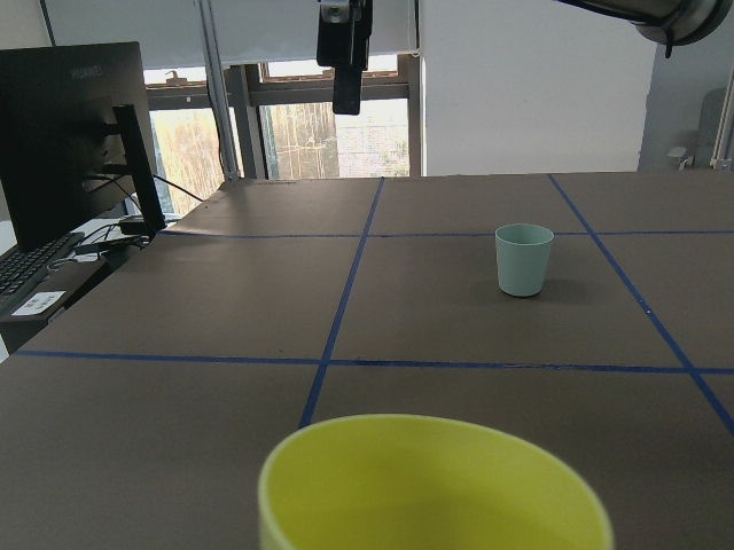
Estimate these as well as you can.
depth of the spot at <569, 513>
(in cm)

13.0 centimeters from the camera.

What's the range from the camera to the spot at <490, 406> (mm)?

Roughly 537 millimeters from the viewpoint.

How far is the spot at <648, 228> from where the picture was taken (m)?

Roughly 0.939 meters.

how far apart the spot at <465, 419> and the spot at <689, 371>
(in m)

Roughly 0.260 meters in a straight line.

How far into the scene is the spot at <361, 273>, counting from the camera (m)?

0.829 meters or so.

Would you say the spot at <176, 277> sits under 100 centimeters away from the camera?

yes

